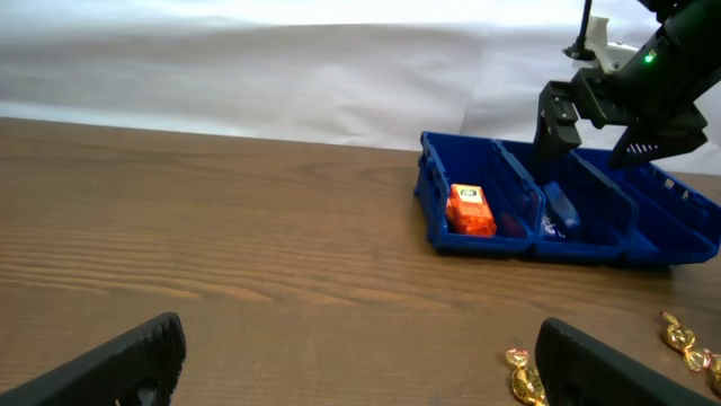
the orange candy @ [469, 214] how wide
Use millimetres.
46 millimetres

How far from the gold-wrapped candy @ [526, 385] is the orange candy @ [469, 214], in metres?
0.172 metres

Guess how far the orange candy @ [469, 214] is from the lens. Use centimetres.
38.7 centimetres

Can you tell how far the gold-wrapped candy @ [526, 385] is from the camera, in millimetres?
264 millimetres

